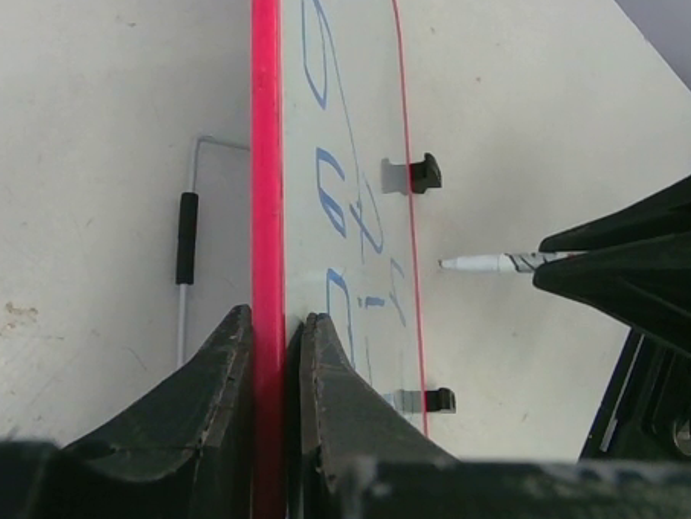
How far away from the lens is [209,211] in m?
0.39

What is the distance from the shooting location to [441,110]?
0.50 meters

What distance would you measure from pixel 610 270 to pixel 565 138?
309 millimetres

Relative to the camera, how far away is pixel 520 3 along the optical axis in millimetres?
580

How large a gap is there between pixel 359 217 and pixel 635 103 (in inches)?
19.55

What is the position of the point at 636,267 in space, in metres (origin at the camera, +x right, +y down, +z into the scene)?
(0.118, 0.003, 0.276)

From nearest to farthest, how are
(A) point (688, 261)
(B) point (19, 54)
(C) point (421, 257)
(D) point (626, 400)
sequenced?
(A) point (688, 261)
(B) point (19, 54)
(C) point (421, 257)
(D) point (626, 400)

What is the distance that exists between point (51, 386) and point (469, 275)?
286 millimetres

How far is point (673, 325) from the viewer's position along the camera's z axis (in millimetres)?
297

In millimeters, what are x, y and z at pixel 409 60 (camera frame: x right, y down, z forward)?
(47, -149, 496)

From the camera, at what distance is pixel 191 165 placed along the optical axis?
15.21 inches

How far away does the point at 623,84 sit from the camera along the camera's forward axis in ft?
2.06

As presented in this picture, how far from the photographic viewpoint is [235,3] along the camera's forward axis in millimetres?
430

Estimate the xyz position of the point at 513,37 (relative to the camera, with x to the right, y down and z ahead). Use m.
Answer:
(0.141, -0.188, 0.565)

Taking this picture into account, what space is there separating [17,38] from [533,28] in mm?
421

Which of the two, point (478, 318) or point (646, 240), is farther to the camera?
point (478, 318)

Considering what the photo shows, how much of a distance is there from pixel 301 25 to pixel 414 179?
0.927 feet

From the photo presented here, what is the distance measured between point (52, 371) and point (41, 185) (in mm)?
98

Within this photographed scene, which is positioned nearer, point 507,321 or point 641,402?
point 507,321

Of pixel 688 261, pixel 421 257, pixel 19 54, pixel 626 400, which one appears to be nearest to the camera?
pixel 688 261

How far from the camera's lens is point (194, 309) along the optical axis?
36.7cm

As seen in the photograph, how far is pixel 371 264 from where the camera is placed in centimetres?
25.2

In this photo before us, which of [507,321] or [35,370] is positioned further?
[507,321]
